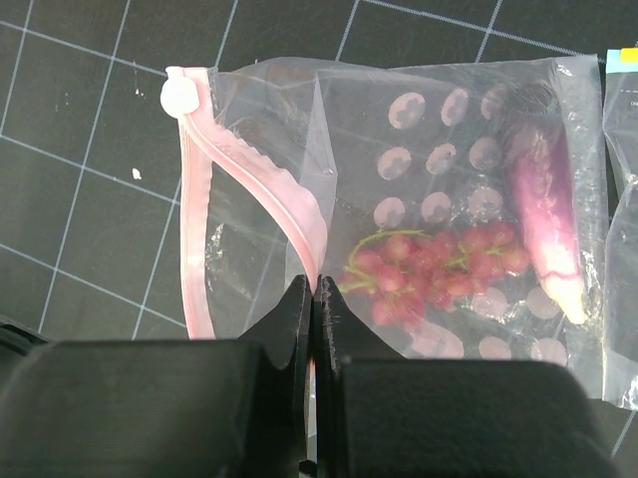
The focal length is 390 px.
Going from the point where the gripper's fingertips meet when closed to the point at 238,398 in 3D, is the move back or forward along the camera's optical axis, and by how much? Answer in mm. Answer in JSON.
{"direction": "back", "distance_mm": 115}

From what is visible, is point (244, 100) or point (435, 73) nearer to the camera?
point (435, 73)

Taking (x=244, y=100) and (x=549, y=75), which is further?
(x=244, y=100)

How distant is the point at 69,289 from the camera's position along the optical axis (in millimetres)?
391

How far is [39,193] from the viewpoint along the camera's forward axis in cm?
39.1

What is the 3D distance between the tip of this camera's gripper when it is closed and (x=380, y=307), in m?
0.190

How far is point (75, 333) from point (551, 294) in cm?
44.3

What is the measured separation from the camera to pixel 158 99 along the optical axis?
0.361 meters

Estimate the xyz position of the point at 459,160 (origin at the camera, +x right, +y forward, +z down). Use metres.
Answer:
(0.112, 0.316, -0.063)

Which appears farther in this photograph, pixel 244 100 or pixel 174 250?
pixel 174 250

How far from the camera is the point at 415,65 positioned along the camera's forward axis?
316mm

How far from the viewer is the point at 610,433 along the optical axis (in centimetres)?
30.4

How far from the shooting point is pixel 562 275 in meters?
0.302

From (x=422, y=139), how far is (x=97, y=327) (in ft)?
1.170

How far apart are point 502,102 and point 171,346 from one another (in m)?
0.335

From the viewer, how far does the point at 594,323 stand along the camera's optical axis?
0.981ft

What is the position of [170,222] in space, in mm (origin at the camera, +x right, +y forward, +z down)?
(-140, 364, -15)

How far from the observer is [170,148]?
0.361 m

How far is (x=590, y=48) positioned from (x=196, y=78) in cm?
29.5

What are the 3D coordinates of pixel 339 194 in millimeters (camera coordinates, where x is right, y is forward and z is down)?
(16, 331, -37)

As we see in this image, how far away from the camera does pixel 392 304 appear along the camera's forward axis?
0.326m

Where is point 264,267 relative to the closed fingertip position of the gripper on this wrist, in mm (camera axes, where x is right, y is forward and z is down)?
(-47, 200, 8)

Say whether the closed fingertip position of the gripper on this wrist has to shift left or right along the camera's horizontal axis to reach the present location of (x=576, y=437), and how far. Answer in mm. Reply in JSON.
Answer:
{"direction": "right", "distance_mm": 23}

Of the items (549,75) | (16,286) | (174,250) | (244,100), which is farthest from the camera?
(16,286)

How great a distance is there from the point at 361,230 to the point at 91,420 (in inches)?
11.97

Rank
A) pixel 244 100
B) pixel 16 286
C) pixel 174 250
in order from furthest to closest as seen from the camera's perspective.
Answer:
pixel 16 286 > pixel 174 250 > pixel 244 100
